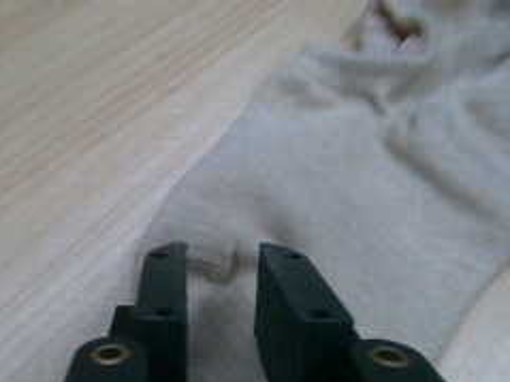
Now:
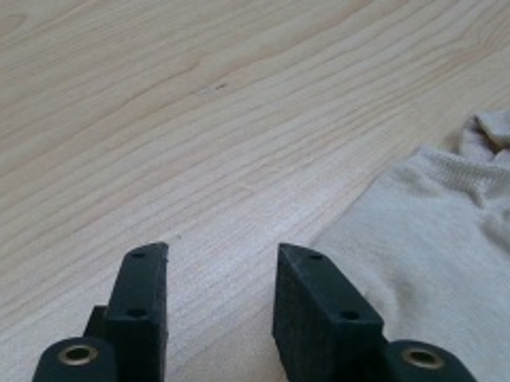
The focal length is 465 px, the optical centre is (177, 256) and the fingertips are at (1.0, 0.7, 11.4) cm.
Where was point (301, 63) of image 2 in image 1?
out of view
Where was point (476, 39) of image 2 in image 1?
out of view
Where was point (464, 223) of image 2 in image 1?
[362, 138]
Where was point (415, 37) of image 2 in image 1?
out of view
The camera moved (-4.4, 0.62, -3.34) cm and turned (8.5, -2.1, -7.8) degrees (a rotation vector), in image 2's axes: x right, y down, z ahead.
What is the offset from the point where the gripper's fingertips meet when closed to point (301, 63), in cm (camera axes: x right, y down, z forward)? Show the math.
Match in image 1: out of view, so can't triangulate
Depth by eye ≈ 23.1 cm
Right of the camera = (x − centre x) × depth ÷ focal length = (301 − 177) × 23.1 ÷ 465 = 6.2 cm
Down from the camera = (y − centre y) × depth ÷ focal length = (63 − 256) × 23.1 ÷ 465 = -9.6 cm
From the fingertips = (right, down, depth) − fingertips = (6.2, -9.6, 23.1) − (1.0, 0.7, 11.4) = (5.2, -10.3, 11.7) cm
Is that point where the fingertips would close? no
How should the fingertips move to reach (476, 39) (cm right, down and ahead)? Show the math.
Match in image 1: out of view, so can't triangulate
Depth by eye ≈ 24.1 cm
Right of the camera ≈ 15.7 cm
Down from the camera ≈ -11.4 cm
From the fingertips = (right, down, depth) − fingertips = (15.7, -11.4, 24.1) − (1.0, 0.7, 11.4) = (14.7, -12.1, 12.7) cm
Is that point where the fingertips would close? no
